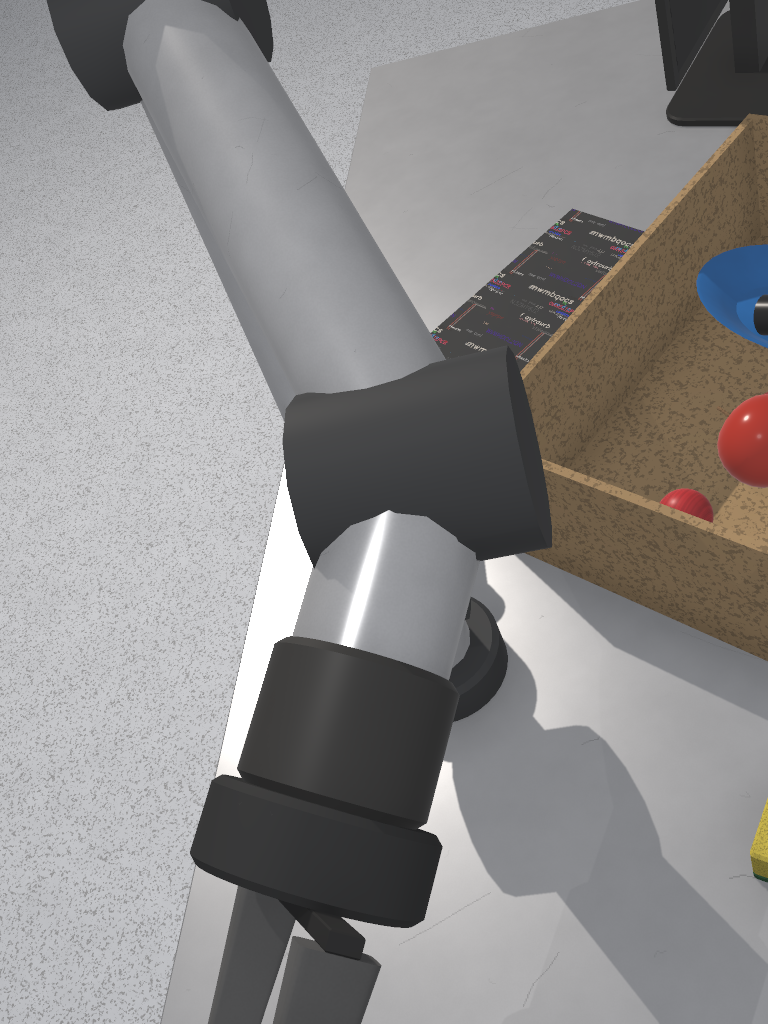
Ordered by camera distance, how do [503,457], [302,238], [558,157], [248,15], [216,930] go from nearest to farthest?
1. [503,457]
2. [302,238]
3. [248,15]
4. [216,930]
5. [558,157]

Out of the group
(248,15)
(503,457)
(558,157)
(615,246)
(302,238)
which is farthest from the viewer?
(558,157)

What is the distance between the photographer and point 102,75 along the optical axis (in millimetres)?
487

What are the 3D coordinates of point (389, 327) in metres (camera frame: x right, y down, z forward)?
(0.002, -0.065, 0.387)

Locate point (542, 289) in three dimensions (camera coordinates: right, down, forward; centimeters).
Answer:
(14.4, -20.2, 100.3)

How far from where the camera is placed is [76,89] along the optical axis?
349.2cm

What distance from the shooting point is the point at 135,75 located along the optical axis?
474 millimetres

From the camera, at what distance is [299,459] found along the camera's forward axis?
0.37 meters

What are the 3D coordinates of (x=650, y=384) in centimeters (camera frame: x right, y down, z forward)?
(22.1, -10.6, 91.8)

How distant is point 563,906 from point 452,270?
0.66 metres

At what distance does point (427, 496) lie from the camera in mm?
357

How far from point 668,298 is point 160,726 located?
3.720 feet

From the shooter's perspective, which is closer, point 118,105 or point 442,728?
point 442,728

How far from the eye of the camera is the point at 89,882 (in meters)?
1.59

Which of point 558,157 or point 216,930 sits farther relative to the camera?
point 558,157

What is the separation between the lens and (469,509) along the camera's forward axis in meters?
0.36

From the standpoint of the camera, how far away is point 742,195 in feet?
3.10

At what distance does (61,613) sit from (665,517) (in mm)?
1502

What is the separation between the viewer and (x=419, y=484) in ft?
1.17

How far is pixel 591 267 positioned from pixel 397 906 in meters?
0.77

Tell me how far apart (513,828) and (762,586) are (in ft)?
0.71

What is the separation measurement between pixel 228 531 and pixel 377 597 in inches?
64.74

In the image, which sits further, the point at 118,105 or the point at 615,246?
the point at 615,246
